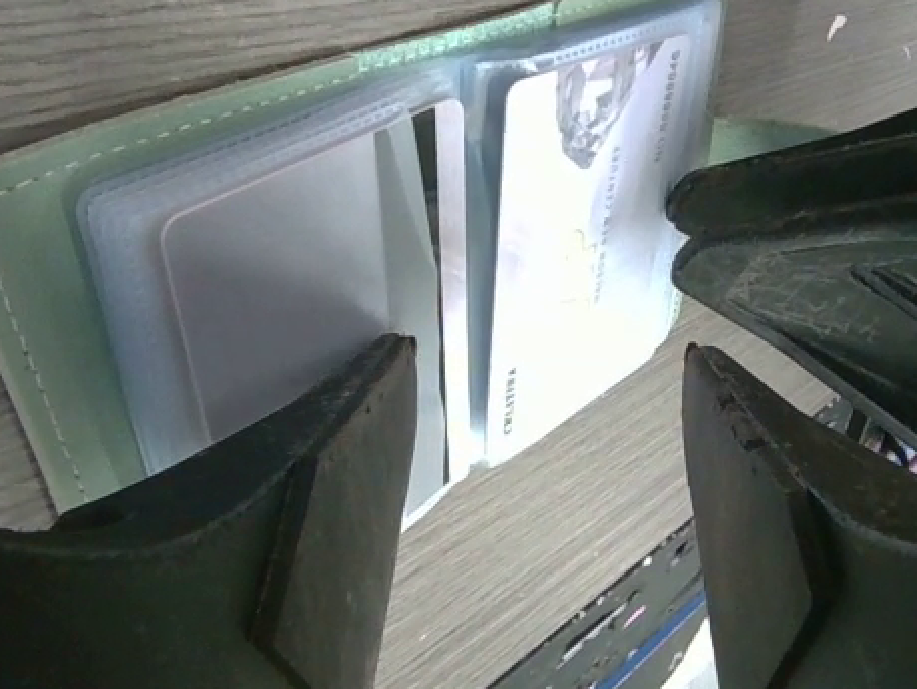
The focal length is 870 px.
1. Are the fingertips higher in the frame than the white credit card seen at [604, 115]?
No.
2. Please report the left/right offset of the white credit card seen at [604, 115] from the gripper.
Probably 1.1 centimeters to the right.
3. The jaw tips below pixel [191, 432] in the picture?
No.
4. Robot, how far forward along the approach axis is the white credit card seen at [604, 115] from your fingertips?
Roughly 4.9 centimeters ahead of the tips.
